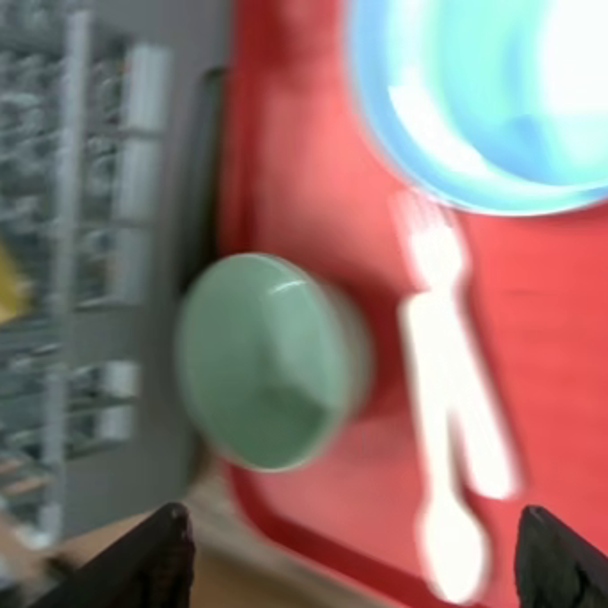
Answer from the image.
[request] L/R offset to the pale blue plate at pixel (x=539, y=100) from the tips? In centimetres, please. Use a full sentence.
[reply] The horizontal offset in the image from the tool tip to the pale blue plate is 8 cm right.
[request] What left/right and up/down correction puts the spoon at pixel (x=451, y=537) dead ahead of the jaws? In centimetres, please. Use a full sentence.
[reply] The lateral and vertical move bringing the gripper in line with the spoon is 5 cm right and 15 cm down.
[request] please estimate depth for the pale blue plate
In centimetres, please. Use a full sentence.
[reply] The photo places the pale blue plate at a depth of 25 cm.
